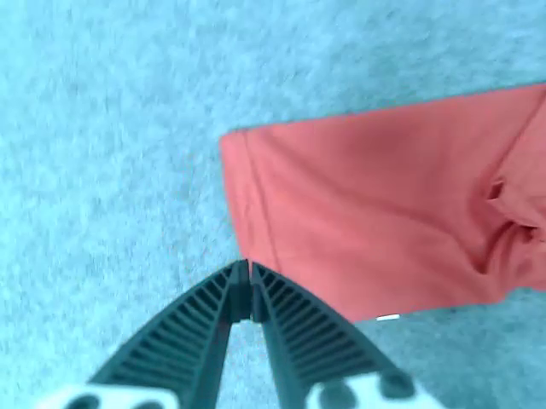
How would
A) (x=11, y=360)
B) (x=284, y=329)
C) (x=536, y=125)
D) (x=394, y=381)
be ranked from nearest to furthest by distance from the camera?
(x=394, y=381) < (x=284, y=329) < (x=536, y=125) < (x=11, y=360)

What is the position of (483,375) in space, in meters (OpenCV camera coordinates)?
(0.138, 0.111, 0.251)

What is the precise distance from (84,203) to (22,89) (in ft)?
0.36

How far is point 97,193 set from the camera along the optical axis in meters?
0.30

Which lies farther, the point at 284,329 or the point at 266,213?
the point at 266,213

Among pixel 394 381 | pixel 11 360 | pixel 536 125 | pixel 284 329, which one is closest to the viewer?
pixel 394 381

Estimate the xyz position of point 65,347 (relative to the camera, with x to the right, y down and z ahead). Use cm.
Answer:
(-15.4, 10.6, 28.9)

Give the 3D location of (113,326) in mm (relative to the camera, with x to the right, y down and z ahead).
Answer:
(-116, 90, 285)

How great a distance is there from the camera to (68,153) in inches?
11.91

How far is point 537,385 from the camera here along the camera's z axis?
0.25m

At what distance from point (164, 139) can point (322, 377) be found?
24.6cm

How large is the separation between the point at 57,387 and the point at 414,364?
0.845 feet

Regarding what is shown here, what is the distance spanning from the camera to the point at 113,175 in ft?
0.97

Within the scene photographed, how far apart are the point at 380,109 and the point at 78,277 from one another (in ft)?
0.84

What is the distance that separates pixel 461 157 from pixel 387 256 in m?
0.08

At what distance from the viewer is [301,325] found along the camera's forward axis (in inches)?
3.91

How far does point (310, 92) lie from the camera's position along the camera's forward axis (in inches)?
11.12

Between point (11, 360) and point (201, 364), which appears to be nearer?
point (201, 364)

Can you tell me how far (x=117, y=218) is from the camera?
29.2cm

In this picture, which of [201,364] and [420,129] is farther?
[420,129]

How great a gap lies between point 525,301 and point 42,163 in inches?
14.29

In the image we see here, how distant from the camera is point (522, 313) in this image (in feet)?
0.82

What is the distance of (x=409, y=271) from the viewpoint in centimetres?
26.2
